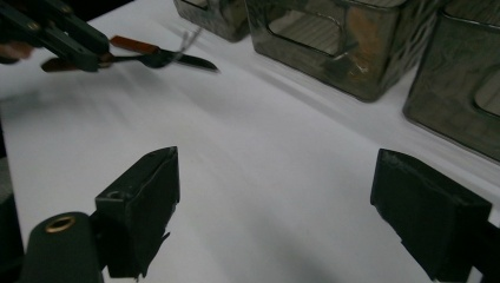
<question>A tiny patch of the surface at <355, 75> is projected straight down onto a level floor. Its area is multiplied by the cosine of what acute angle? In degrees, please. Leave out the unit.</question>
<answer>88</answer>
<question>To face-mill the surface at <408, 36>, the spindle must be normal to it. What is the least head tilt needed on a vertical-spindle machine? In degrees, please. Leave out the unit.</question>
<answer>87</answer>
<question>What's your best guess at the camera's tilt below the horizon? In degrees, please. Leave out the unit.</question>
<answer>49</answer>
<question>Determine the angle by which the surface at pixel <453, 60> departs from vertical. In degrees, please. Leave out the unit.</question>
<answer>1</answer>
